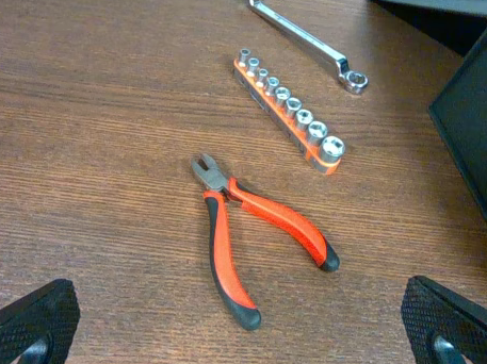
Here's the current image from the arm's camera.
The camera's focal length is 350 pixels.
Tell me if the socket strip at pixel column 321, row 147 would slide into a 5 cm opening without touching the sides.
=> Yes
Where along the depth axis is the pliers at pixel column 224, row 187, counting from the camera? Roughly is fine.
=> 22 cm from the camera.
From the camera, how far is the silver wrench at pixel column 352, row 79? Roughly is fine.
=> Estimated at 29 cm.
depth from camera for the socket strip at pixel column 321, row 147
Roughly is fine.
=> About 23 cm.
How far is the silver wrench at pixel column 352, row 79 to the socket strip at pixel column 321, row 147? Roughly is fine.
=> Approximately 9 cm.
